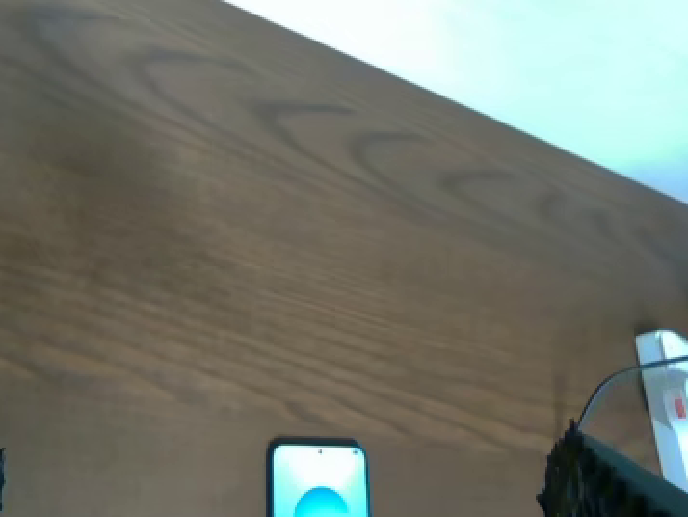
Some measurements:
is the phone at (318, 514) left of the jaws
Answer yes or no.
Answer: no
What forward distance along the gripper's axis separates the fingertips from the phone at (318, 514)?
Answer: 0.221 m
